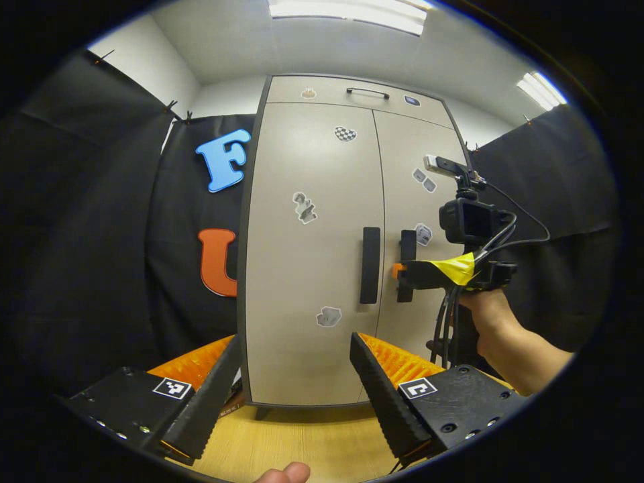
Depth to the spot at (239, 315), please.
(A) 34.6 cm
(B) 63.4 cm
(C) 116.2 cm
A

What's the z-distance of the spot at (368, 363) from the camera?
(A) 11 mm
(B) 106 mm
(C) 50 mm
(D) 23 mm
B

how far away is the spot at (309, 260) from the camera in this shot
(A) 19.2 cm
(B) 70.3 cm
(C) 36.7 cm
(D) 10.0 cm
C

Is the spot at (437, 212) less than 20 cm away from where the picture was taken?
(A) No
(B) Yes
A

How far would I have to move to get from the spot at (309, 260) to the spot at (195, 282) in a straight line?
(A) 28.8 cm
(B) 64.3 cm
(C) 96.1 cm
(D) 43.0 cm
B

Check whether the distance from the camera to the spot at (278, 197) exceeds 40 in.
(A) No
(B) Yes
A

